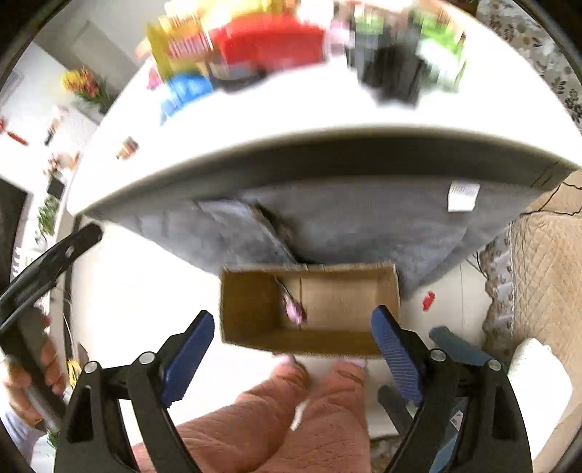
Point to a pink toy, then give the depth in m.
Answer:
(294, 311), 0.763 m

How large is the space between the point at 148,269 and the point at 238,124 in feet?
4.156

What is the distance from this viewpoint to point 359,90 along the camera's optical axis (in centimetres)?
12.0

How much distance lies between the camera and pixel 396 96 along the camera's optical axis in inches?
4.04

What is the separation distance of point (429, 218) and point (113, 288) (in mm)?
1748

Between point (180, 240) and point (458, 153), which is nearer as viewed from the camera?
point (458, 153)

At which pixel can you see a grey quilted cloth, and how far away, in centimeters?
[355, 226], 32.7 centimeters

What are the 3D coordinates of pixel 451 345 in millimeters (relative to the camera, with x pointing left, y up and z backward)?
(-466, -273, -494)

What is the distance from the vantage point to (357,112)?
0.116m

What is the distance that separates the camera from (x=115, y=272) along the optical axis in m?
1.211

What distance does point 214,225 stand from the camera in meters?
0.346

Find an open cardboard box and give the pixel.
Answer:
[327,342]

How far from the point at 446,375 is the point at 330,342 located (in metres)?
0.545

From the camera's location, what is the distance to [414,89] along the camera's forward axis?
95 millimetres

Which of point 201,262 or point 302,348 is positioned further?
point 201,262

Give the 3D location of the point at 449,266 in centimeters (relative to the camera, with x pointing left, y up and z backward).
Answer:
(-40.2, -3.5, -47.4)

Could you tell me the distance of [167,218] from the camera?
31.0cm

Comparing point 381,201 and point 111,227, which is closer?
point 381,201

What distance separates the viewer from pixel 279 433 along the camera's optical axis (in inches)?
15.25

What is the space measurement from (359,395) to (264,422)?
0.275 metres
